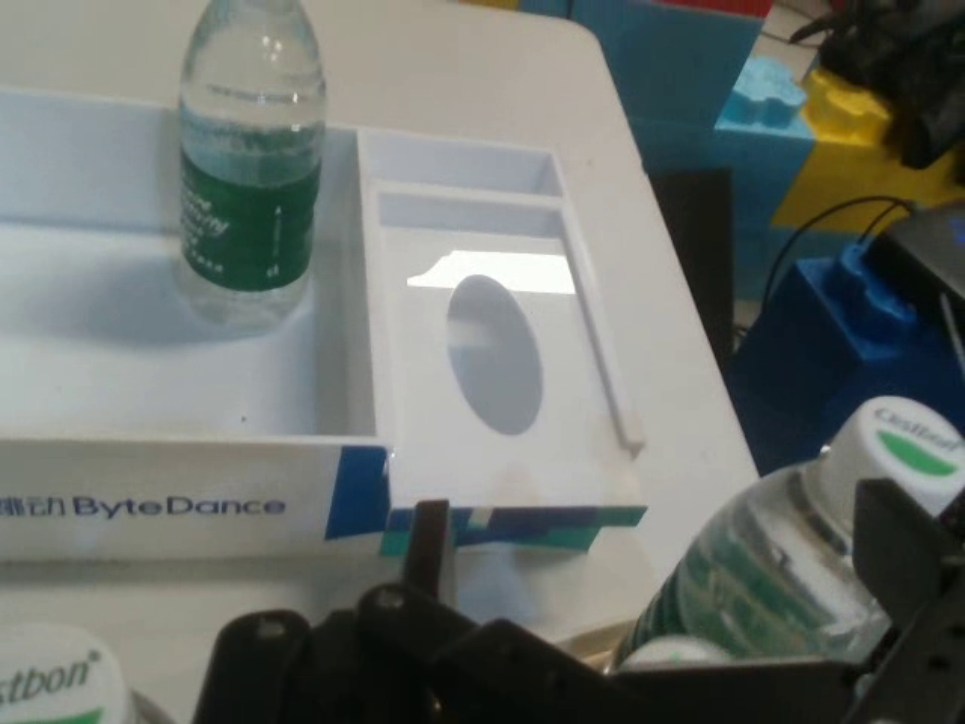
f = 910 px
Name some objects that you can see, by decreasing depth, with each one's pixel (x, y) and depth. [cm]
- yellow toy block: [851, 157], 128.5 cm
- light blue toy block: [762, 134], 122.3 cm
- blue toy block: [665, 62], 111.2 cm
- blue toy block: [833, 338], 101.1 cm
- black electronic device: [922, 255], 97.9 cm
- clear plastic water bottle: [252, 92], 35.9 cm
- clear plastic water bottle: [772, 573], 26.1 cm

